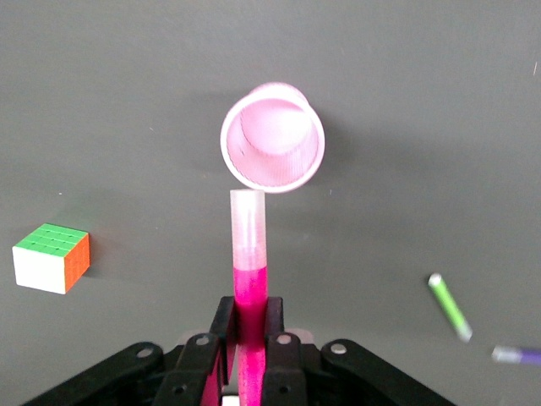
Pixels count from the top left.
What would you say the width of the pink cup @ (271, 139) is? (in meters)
Best guess: 0.090 m.

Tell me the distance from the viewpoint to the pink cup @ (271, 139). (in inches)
Roughly 14.9 in.

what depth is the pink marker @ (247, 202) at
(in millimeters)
About 144 mm from the camera.

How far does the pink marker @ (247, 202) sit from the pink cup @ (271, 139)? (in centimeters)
The distance is about 24.8 cm.

